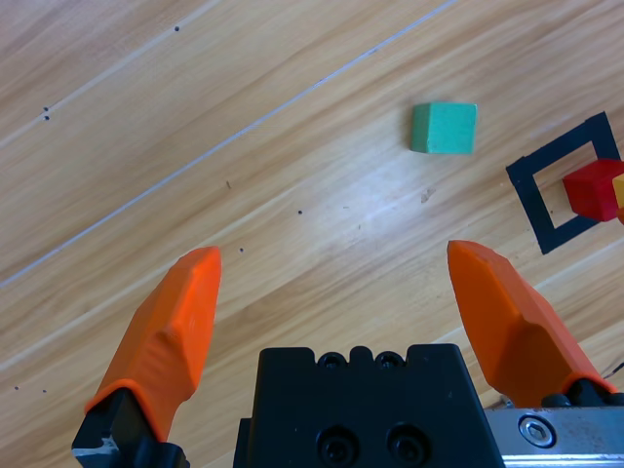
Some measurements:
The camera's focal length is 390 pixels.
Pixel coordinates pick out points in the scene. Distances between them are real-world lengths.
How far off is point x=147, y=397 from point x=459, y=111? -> 11.9 inches.
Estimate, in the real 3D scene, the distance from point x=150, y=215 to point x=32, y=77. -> 5.8 inches.
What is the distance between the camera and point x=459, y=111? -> 12.0 inches.
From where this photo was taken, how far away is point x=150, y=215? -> 13.9 inches.
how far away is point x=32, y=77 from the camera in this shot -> 12.5 inches.
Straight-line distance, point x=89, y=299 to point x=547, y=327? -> 15.5 inches.
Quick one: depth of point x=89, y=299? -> 14.6 inches.
